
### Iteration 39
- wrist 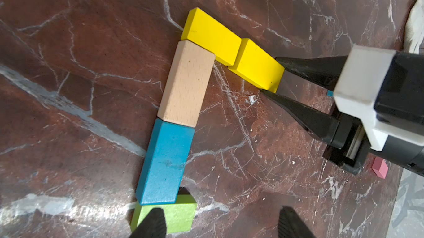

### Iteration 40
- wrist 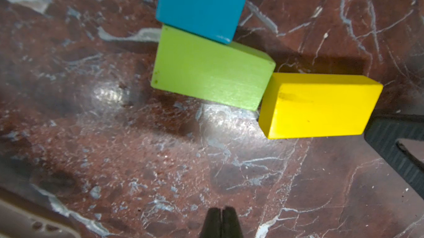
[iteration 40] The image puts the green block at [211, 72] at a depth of three inches.
